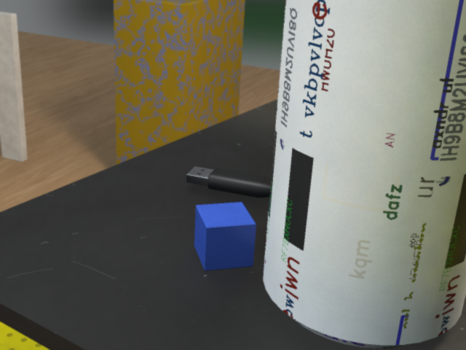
From the lens, the block seen at (224, 235) is about 9.8 inches away.
Between the USB stick seen at (231, 181) and pixel (246, 99), the one closer to the camera is the USB stick seen at (231, 181).
As far as I can tell, pixel (293, 124) is 7.8 inches from the camera.
The z-distance from the camera to pixel (360, 38) is 6.8 inches.
The picture puts pixel (416, 178) at a depth of 7.2 inches.
In the comparison between pixel (222, 211) and pixel (440, 177), the closer to the camera is pixel (440, 177).
The estimated depth of pixel (443, 317) from the camera is 8.3 inches.
